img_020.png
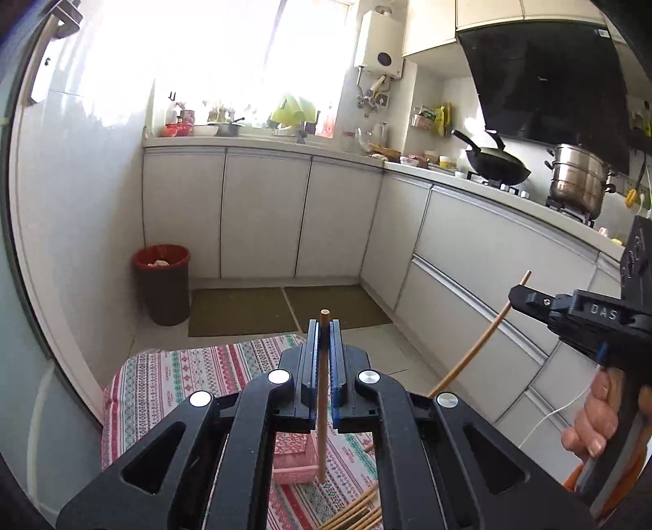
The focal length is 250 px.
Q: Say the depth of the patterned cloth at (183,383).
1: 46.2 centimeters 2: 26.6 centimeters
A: 1
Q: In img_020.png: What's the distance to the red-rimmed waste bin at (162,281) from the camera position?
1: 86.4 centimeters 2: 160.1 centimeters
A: 1
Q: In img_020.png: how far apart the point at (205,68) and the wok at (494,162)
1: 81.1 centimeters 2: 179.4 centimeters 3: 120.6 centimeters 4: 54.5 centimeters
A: 2
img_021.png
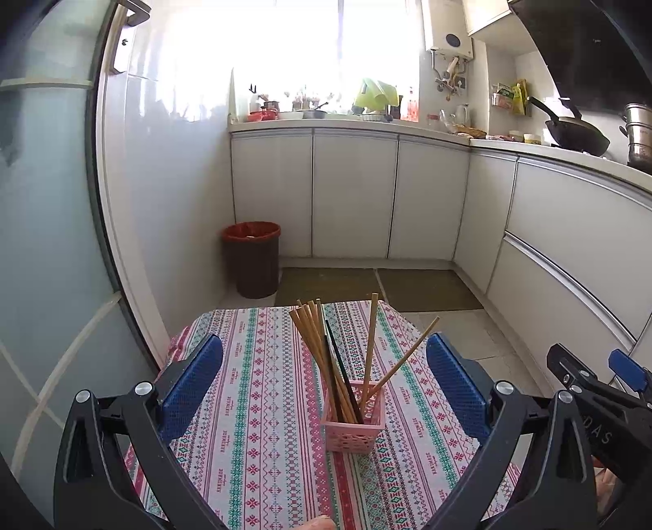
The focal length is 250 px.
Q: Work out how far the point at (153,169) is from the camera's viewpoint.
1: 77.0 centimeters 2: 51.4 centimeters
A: 2
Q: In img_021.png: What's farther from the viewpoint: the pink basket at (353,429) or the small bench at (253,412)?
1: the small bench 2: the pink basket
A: 1
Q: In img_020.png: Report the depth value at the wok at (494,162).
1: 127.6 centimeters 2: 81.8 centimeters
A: 2
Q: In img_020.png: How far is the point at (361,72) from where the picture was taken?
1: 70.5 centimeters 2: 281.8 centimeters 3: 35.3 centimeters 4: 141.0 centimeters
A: 4
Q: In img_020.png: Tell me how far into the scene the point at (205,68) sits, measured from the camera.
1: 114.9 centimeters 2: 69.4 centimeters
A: 1
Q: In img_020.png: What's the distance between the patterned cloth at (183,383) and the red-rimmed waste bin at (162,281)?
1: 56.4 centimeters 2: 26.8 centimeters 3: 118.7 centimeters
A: 1
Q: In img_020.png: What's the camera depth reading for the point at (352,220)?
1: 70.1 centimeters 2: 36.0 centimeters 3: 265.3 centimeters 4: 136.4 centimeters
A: 4
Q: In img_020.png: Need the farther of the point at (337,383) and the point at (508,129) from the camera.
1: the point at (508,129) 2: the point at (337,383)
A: 1
